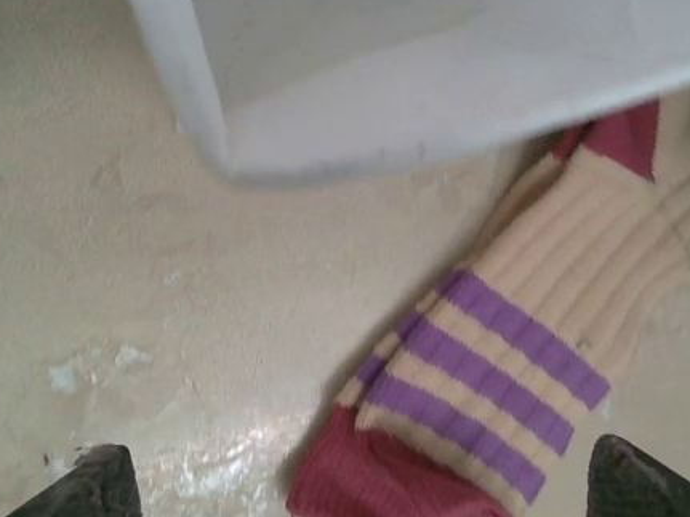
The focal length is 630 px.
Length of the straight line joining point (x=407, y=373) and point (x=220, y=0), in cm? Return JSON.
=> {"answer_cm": 13.6}
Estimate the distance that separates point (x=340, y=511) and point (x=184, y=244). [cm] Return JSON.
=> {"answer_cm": 10.8}
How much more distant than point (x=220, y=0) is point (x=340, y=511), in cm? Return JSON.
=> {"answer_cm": 3.9}
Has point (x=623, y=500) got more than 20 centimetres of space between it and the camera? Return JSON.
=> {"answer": false}
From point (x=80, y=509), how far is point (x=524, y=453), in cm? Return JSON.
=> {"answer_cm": 20.3}
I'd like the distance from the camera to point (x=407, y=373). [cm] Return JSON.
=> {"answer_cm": 22.1}
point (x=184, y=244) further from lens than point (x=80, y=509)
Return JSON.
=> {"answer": true}
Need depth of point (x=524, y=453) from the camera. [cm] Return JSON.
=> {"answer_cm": 24.6}
